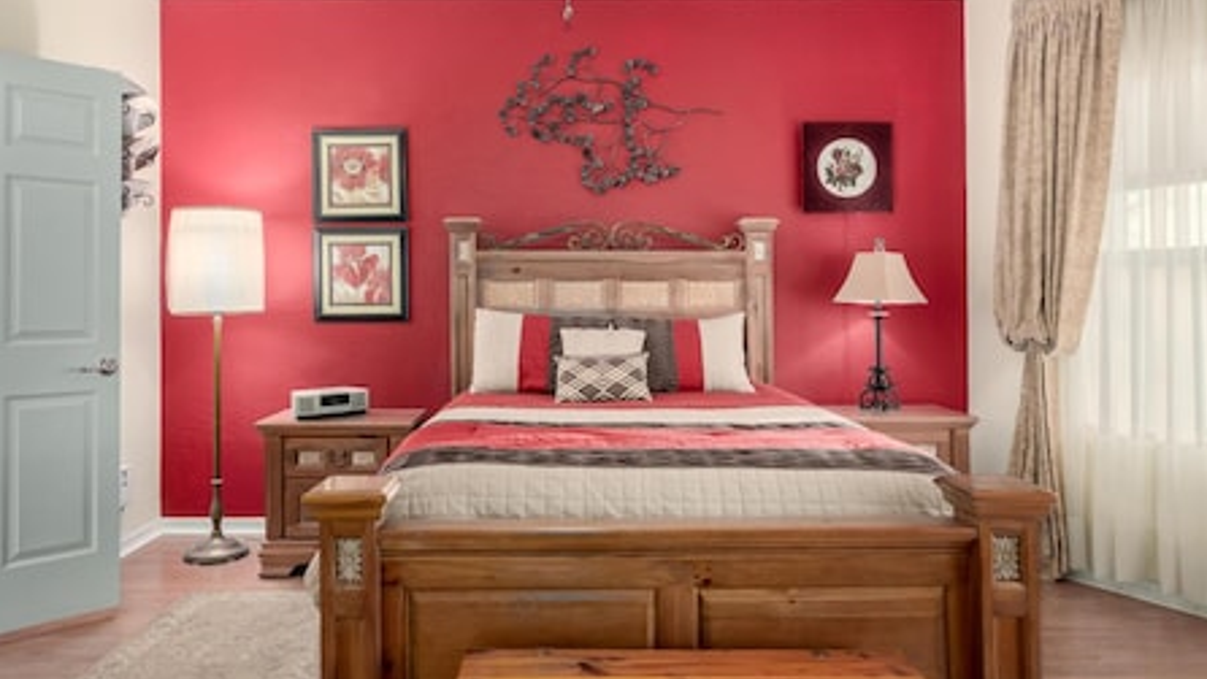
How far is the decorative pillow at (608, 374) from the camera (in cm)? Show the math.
Edges: (555, 379), (647, 376)
Physical size ≈ 37.1 cm
Size in the image = √((647 − 555)² + (379 − 376)²) = 92 px
Focal length ≈ 820 px
Depth = focal length × physical size ÷ size in the image = 820 × 37.1 ÷ 92 = 330.7 cm
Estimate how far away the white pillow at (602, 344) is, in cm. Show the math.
Edges: (560, 342), (645, 343)
Physical size ≈ 36.0 cm
Size in the image = √((645 − 560)² + (343 − 342)²) = 85 px
Depth = focal length × physical size ÷ size in the image = 820 × 36.0 ÷ 85 = 347.3 cm
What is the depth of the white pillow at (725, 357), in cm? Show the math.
Edges: (720, 316), (729, 391)
Physical size ≈ 34.1 cm
Size in the image = √((729 − 720)² + (391 − 316)²) = 76 px
Depth = focal length × physical size ÷ size in the image = 820 × 34.1 ÷ 76 = 367.9 cm
